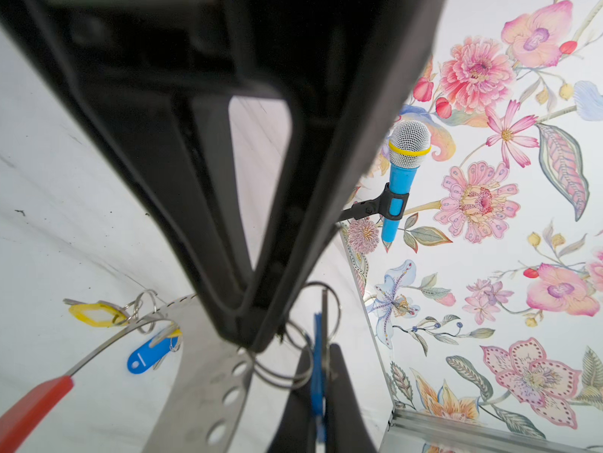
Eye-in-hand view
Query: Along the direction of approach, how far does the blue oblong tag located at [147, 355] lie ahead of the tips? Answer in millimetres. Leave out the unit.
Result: 113
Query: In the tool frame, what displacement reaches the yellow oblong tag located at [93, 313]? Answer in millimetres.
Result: left 209, down 98 and forward 113
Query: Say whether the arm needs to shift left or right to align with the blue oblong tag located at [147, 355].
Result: left
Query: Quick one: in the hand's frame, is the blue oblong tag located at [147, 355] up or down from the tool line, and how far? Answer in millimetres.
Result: down 153
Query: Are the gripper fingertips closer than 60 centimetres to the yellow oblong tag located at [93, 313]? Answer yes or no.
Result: yes
